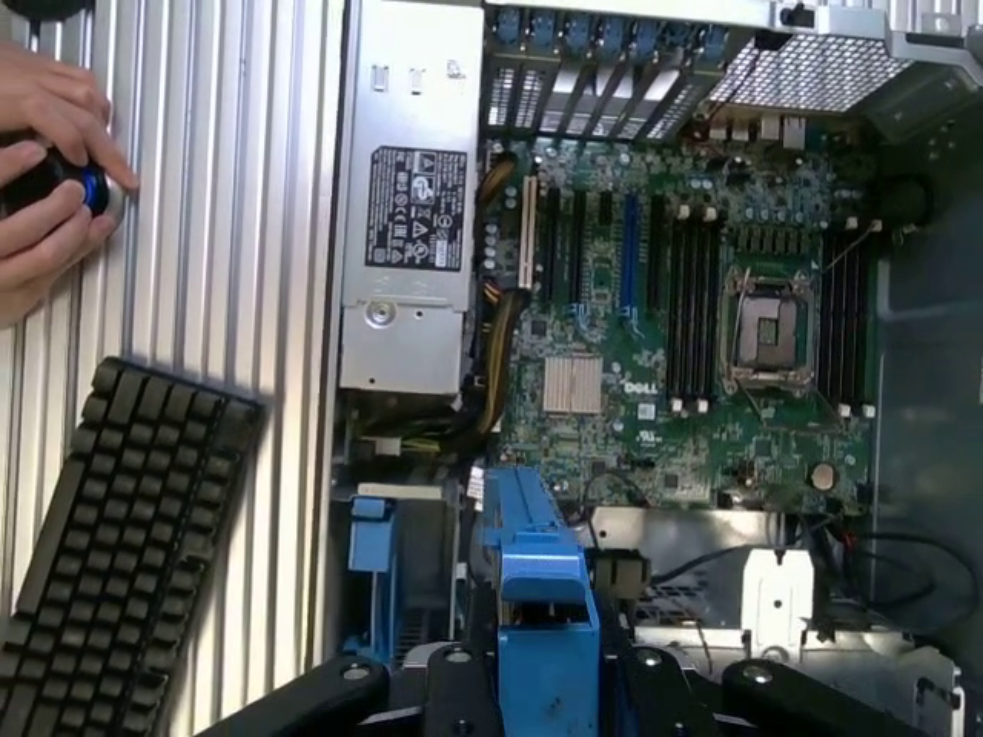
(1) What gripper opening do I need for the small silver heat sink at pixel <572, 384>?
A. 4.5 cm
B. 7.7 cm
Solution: A.
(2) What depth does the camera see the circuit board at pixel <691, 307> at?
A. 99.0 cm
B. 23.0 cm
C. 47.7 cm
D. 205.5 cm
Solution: C.
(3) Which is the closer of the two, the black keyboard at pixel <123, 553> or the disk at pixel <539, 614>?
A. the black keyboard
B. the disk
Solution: B.
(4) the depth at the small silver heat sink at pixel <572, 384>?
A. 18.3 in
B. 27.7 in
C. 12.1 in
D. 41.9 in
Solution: A.
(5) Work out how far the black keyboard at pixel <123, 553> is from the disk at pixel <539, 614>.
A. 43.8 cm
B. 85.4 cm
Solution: A.
